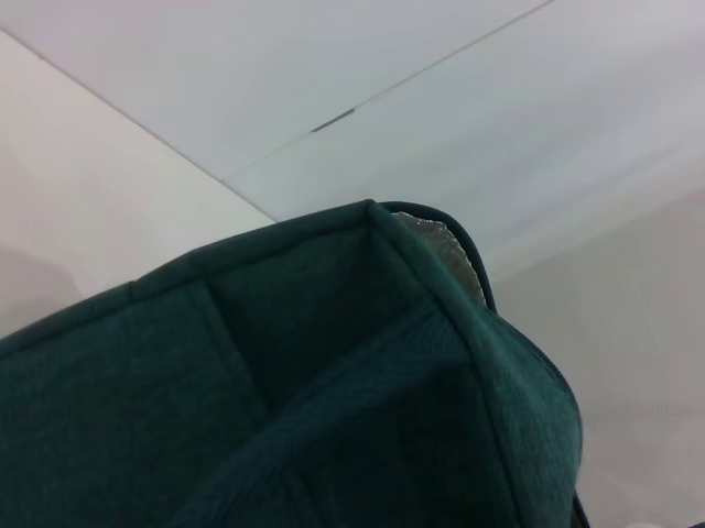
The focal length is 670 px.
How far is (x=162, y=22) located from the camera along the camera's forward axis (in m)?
0.426

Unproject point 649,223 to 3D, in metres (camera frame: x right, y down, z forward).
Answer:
(0.675, -0.096, 1.505)

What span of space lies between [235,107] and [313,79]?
0.219ft

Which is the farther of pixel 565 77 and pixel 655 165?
pixel 655 165

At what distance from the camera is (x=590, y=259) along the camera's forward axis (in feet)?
4.999

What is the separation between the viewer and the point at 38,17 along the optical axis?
15.24 inches

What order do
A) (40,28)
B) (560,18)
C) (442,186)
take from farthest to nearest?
(442,186)
(560,18)
(40,28)

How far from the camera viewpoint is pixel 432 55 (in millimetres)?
575

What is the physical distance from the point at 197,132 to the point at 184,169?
3.6 centimetres

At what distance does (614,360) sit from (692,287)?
9.04 inches

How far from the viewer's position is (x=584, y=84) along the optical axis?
739 mm

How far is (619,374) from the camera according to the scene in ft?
4.898

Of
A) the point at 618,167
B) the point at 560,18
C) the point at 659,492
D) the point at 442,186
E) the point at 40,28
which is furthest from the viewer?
the point at 659,492

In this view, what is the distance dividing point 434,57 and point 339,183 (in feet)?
0.658

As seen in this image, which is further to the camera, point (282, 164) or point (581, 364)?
point (581, 364)

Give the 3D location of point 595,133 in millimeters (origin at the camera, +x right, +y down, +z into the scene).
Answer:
(331, -177, 895)

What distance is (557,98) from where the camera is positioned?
74.8 cm

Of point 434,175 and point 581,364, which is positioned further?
point 581,364

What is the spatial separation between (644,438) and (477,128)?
1.035 metres

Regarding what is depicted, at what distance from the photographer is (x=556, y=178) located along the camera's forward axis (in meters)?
1.010

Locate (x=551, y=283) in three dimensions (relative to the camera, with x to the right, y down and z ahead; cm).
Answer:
(46.9, 3.7, 153.5)

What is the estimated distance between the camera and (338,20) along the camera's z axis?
48.7cm

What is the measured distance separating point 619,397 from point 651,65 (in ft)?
3.049
